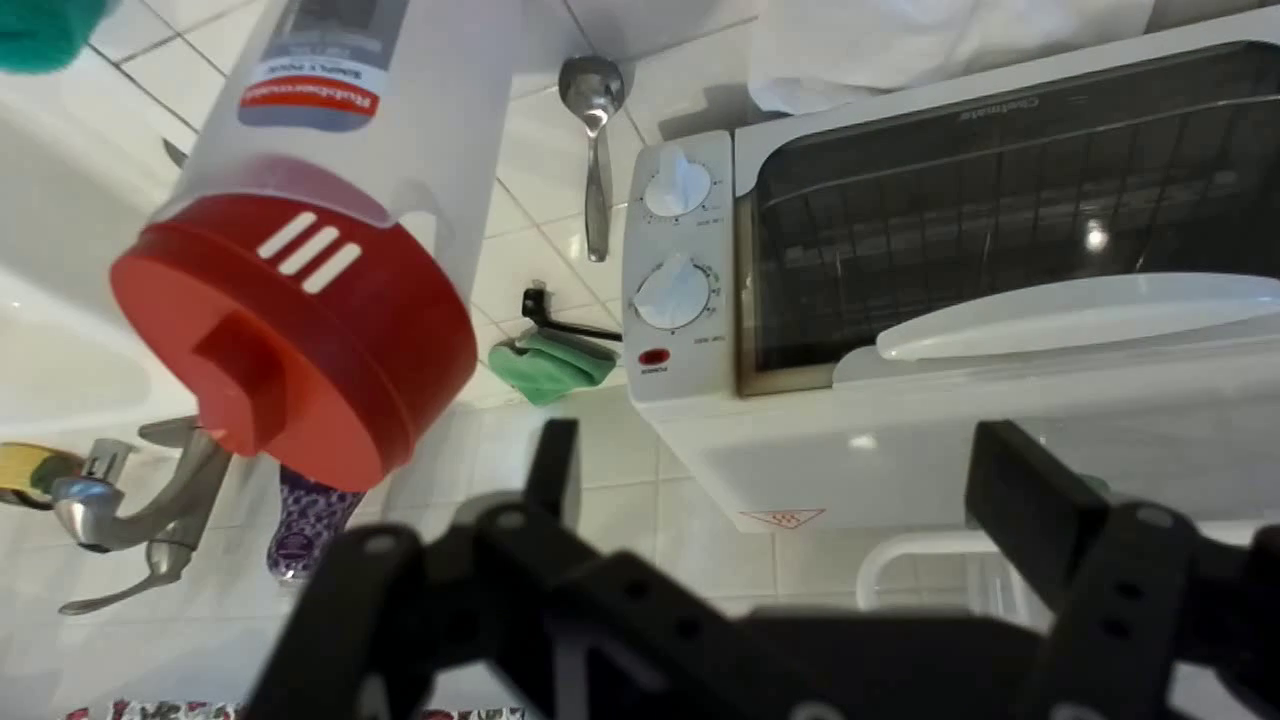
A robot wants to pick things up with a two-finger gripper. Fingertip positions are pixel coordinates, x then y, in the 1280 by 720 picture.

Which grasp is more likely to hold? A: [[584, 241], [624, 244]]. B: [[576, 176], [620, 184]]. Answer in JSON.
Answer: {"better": "B", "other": "off_balance"}

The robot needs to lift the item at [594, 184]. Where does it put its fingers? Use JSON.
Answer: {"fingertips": [[573, 169], [618, 171]]}

